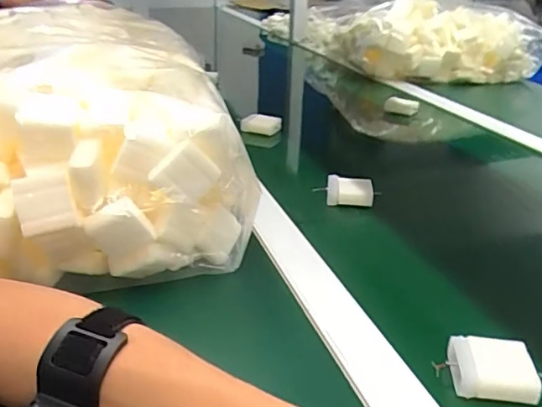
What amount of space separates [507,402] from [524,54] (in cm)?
96.9

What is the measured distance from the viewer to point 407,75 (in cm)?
110.8

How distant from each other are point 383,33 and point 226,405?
0.960 meters

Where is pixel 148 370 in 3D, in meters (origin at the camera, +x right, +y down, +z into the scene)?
(-0.061, 0.083, 0.266)

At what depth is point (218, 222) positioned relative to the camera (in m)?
0.442

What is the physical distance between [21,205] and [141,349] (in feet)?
0.486

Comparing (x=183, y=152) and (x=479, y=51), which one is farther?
(x=479, y=51)

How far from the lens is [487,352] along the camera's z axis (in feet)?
1.120

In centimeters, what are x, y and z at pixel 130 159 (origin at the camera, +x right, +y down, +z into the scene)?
(-10.4, -3.3, 39.3)

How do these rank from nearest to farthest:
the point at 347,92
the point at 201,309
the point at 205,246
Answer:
the point at 205,246
the point at 201,309
the point at 347,92

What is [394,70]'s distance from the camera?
1113mm

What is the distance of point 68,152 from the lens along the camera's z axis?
385 mm

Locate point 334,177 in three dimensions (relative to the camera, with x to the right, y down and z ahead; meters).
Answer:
(0.071, -0.029, 0.595)

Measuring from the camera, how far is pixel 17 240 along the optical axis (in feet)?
1.205

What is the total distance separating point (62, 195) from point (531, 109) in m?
1.001

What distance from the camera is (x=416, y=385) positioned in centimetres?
55.3

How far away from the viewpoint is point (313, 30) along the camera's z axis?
154.2 cm

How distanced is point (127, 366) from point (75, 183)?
15.2cm

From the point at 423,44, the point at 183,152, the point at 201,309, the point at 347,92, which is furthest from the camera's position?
the point at 347,92

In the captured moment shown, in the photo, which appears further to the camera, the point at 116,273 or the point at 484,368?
the point at 116,273

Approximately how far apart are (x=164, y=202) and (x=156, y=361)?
15.0cm

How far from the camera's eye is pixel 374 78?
1138 mm

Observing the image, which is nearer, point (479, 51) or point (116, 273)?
point (116, 273)
